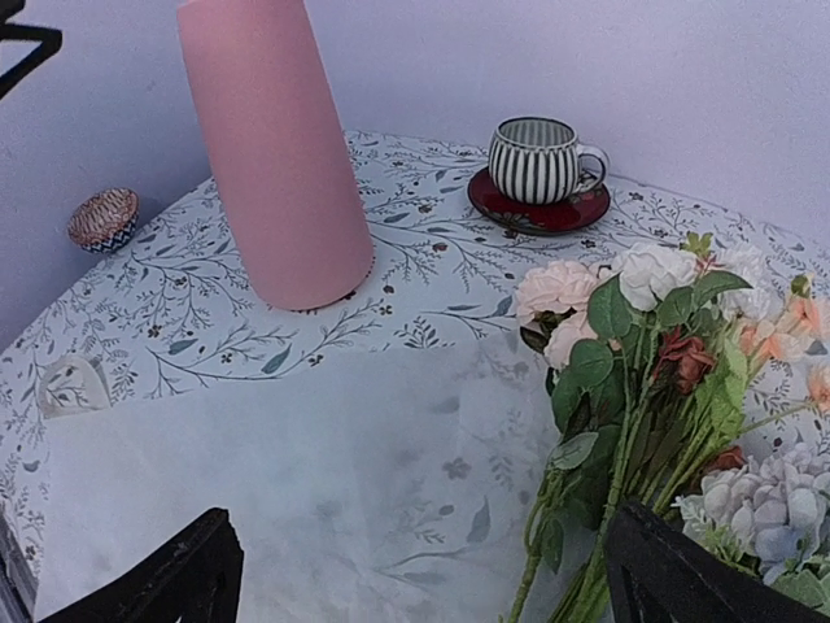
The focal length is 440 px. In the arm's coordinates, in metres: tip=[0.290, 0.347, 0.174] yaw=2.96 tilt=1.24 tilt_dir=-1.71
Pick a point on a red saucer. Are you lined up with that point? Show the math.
Red saucer: pixel (551, 219)
Where the gripper would land, going straight down: (458, 611)
Offset right in the picture ≈ 0.122 m
Offset up in the picture ≈ 0.346 m
Picture right, in the arm's axes = (cos(yaw), sin(yaw)) = (cos(2.96), sin(2.96)) = (-0.984, 0.181)
Picture up, in the arm's axes = (-sin(yaw), cos(yaw)) = (-0.181, -0.984)
Move = offset right * picture right + offset up * picture up = 0.122 * (-0.984, 0.181) + 0.346 * (-0.181, -0.984) = (-0.183, -0.318) m
Goal = tip + move = (0.290, 0.347) + (-0.183, -0.318) = (0.107, 0.029) m
Length of the move = sqrt((-0.183)^2 + (-0.318)^2) = 0.367 m
Lined up (within 0.02 m)? 0.367 >= 0.02, so no
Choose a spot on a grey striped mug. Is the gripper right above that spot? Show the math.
Grey striped mug: pixel (537, 155)
Where the gripper would land, going straight down: (458, 611)
Offset right in the picture ≈ 0.108 m
Offset up in the picture ≈ 0.362 m
Picture right, in the arm's axes = (cos(yaw), sin(yaw)) = (cos(2.96), sin(2.96)) = (-0.984, 0.181)
Picture up, in the arm's axes = (-sin(yaw), cos(yaw)) = (-0.181, -0.984)
Move = offset right * picture right + offset up * picture up = 0.108 * (-0.984, 0.181) + 0.362 * (-0.181, -0.984) = (-0.172, -0.337) m
Goal = tip + move = (0.290, 0.347) + (-0.172, -0.337) = (0.118, 0.010) m
Length of the move = sqrt((-0.172)^2 + (-0.337)^2) = 0.378 m
Lined up (within 0.02 m)? 0.378 >= 0.02, so no
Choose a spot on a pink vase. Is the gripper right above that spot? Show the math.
Pink vase: pixel (278, 155)
Where the gripper would land, going straight down: (458, 611)
Offset right in the picture ≈ -0.098 m
Offset up in the picture ≈ 0.250 m
Picture right, in the arm's axes = (cos(yaw), sin(yaw)) = (cos(2.96), sin(2.96)) = (-0.984, 0.181)
Picture up, in the arm's axes = (-sin(yaw), cos(yaw)) = (-0.181, -0.984)
Move = offset right * picture right + offset up * picture up = -0.098 * (-0.984, 0.181) + 0.250 * (-0.181, -0.984) = (0.051, -0.264) m
Goal = tip + move = (0.290, 0.347) + (0.051, -0.264) = (0.341, 0.083) m
Length of the move = sqrt(0.051^2 + (-0.264)^2) = 0.269 m
Lined up (within 0.02 m)? 0.269 >= 0.02, so no
